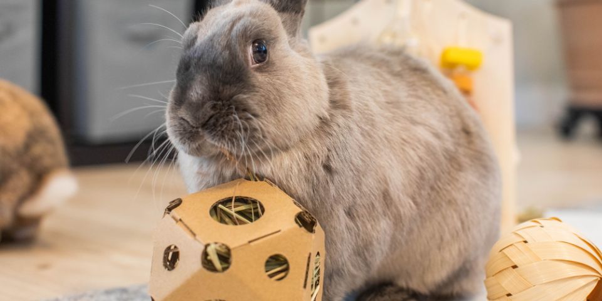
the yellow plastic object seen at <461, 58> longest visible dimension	3.8 cm
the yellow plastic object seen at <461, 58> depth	91.6 cm
